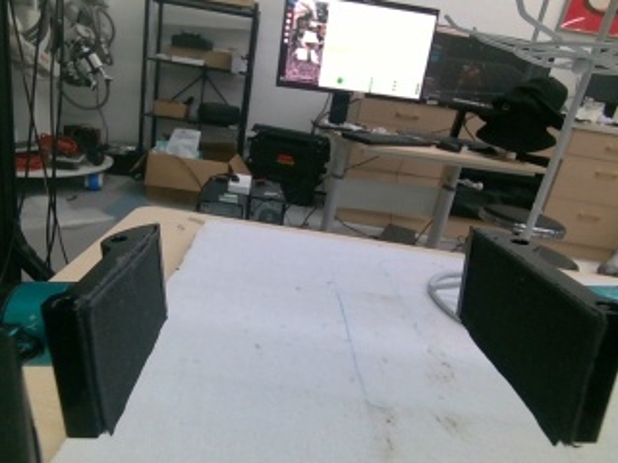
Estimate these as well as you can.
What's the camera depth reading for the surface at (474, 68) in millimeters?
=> About 1932 millimetres from the camera.
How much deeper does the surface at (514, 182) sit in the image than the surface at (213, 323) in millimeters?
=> Roughly 2430 millimetres.
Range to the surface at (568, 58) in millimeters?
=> It's roughly 344 millimetres from the lens.
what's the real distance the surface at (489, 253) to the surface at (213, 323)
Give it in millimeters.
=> I get 216 millimetres.
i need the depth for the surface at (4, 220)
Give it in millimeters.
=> 957 millimetres from the camera.
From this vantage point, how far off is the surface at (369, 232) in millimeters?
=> I'd say 2731 millimetres.
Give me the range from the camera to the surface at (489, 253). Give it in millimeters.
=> About 96 millimetres.
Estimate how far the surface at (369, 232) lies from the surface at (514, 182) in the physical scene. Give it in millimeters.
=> Approximately 937 millimetres.
